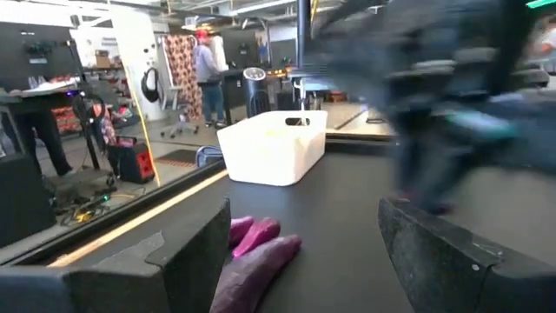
Input: Could you estimate how far the eggplant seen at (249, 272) is from the gripper's fingertips in each direction? Please give signed x, y, z in m, where the axes are x right, y down, z forward.
Output: [-0.036, 0.076, 0.127]
